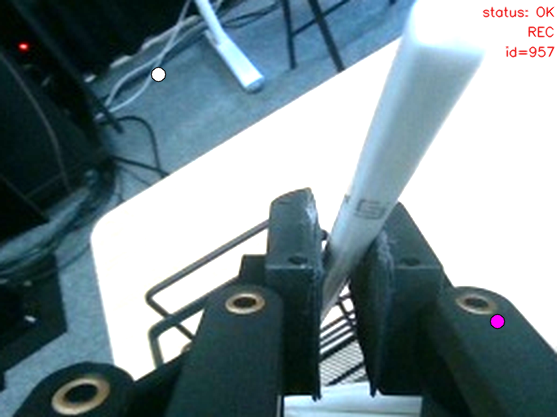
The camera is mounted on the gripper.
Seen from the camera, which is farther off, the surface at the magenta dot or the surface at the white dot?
The surface at the white dot.

